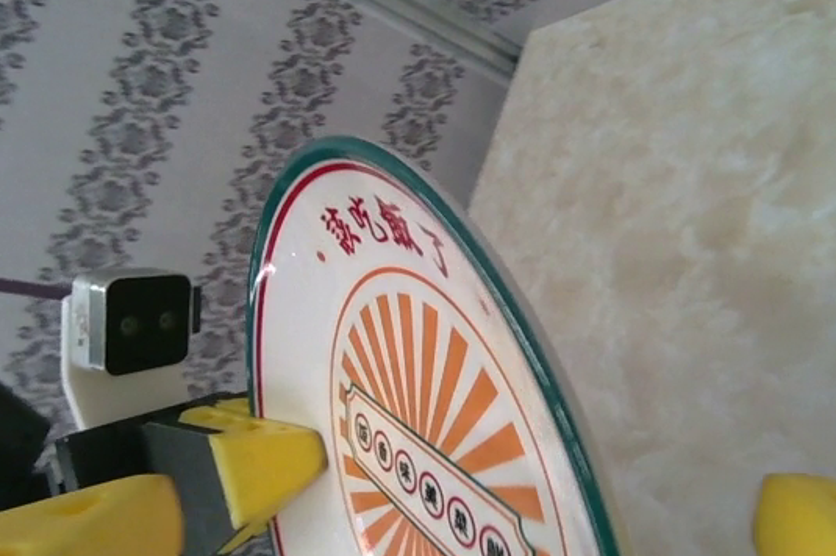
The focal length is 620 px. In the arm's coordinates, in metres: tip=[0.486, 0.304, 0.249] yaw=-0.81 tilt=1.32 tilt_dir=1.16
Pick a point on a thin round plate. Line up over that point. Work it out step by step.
Thin round plate: pixel (453, 520)
Where the gripper would land: (559, 523)
Error right in the picture ≈ -0.057 m
Error up in the picture ≈ 0.016 m
Picture right, in the arm's axes = (cos(yaw), sin(yaw)) = (cos(-0.81), sin(-0.81)) = (0.689, -0.724)
Picture up, in the arm's axes = (-sin(yaw), cos(yaw)) = (0.724, 0.689)
Move = error right × picture right + error up × picture up = -0.057 × (0.689, -0.724) + 0.016 × (0.724, 0.689) = (-0.028, 0.052) m
New position = tip + move = (0.486, 0.304) + (-0.028, 0.052) = (0.458, 0.356) m
Length of the move = √((-0.028)² + 0.052²) = 0.059 m
Lined up before the move (within 0.02 m)? 0.059 ≥ 0.02, so no
